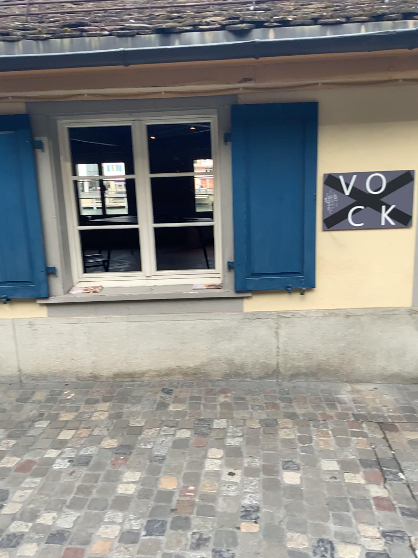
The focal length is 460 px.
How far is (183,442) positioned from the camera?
2.66 m

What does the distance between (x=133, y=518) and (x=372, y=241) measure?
7.57ft

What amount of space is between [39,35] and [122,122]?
76cm

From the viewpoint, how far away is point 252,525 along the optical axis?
6.68 ft

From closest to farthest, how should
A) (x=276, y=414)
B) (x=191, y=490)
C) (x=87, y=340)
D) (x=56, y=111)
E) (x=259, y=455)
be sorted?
(x=191, y=490)
(x=259, y=455)
(x=276, y=414)
(x=56, y=111)
(x=87, y=340)

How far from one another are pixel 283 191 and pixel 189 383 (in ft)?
5.00

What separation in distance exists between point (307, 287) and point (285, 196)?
0.67m

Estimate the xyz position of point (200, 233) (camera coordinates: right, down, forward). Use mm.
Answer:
(-59, -302, 3510)

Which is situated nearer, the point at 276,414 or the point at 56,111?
the point at 276,414

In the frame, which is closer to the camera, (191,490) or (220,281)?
(191,490)

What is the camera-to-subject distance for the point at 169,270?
355 centimetres

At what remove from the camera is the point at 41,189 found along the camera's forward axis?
10.5 feet

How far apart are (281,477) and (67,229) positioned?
88.5 inches

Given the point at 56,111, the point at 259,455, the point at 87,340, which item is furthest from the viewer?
the point at 87,340

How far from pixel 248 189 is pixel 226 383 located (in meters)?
1.40

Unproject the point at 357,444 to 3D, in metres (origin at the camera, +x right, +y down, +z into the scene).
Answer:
(0.85, 0.97, 2.62)

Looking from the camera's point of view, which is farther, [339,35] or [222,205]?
[222,205]

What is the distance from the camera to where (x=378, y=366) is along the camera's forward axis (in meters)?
3.41

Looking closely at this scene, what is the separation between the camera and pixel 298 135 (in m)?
3.09

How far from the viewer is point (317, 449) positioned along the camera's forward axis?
2.57m

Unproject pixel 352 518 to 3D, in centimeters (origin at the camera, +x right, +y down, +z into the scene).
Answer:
(64, 109, 205)

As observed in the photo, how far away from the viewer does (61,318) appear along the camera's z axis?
334 cm

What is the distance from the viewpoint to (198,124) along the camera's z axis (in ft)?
10.6
